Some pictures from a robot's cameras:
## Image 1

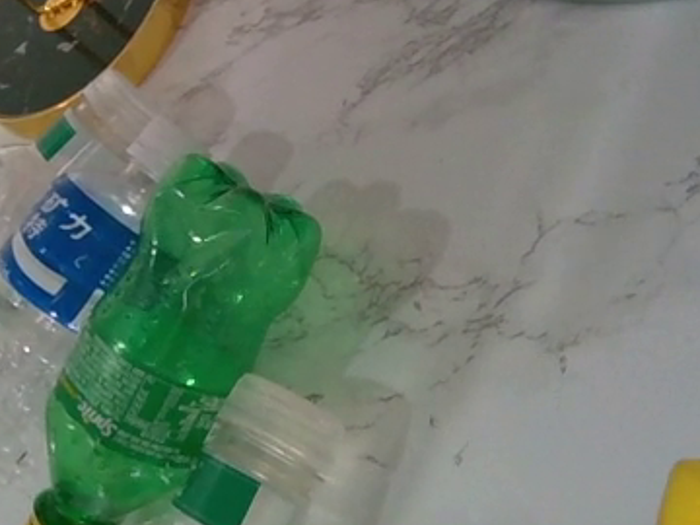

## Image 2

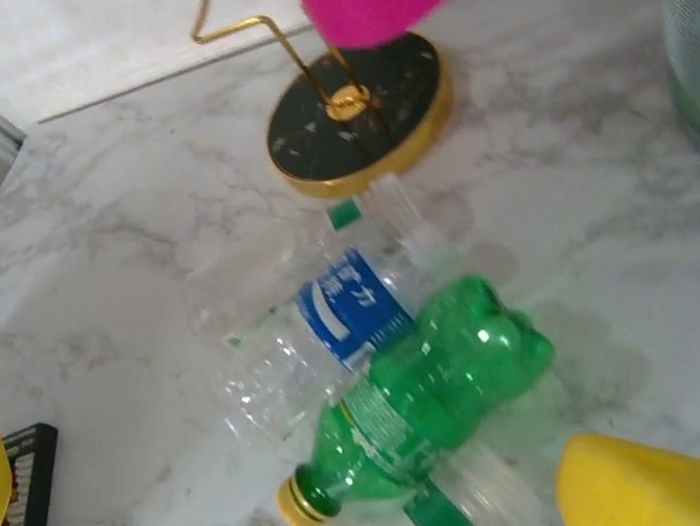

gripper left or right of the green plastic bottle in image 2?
left
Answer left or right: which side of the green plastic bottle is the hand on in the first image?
right
